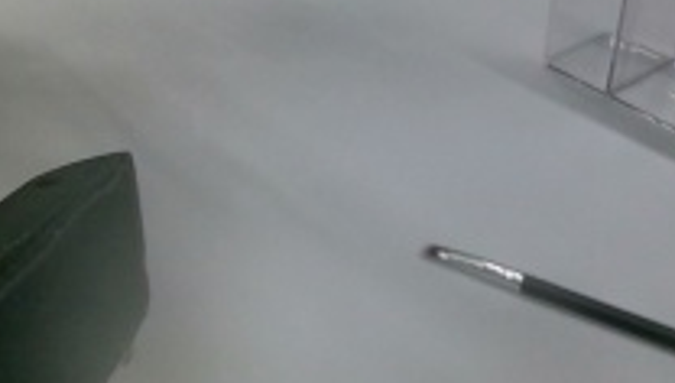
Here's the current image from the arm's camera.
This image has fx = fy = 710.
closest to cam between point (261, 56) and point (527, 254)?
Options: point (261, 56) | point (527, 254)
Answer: point (527, 254)
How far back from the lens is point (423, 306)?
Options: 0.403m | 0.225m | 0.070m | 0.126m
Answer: 0.225m
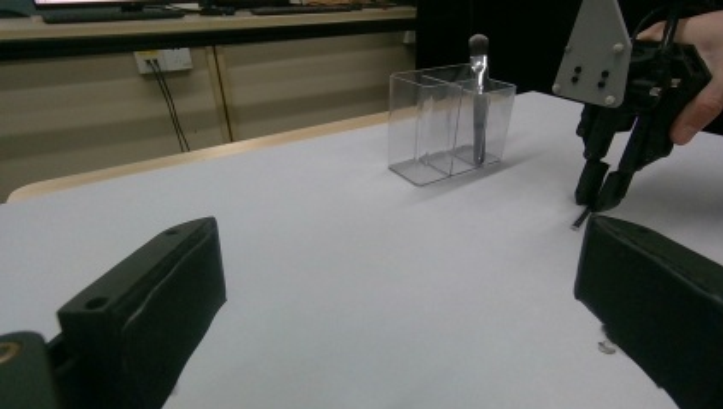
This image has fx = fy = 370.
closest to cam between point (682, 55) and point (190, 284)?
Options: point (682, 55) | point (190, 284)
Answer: point (190, 284)
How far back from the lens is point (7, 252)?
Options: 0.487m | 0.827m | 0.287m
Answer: 0.287m
